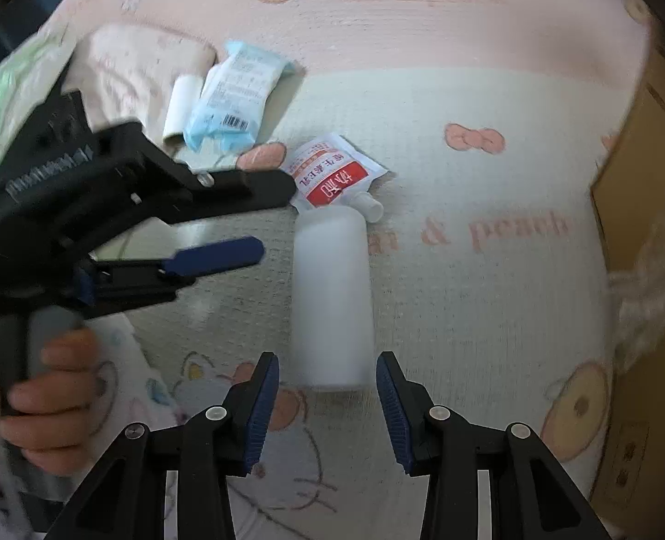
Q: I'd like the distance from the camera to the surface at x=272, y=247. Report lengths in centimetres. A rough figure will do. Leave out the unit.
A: 18
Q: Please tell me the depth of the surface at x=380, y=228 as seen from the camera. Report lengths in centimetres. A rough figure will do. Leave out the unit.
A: 16
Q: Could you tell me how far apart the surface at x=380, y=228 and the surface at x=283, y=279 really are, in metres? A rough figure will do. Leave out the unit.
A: 0.07
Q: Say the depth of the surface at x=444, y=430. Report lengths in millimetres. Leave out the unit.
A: 67
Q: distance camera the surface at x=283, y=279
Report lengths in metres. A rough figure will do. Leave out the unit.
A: 0.17
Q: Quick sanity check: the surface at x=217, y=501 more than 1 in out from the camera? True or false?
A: true
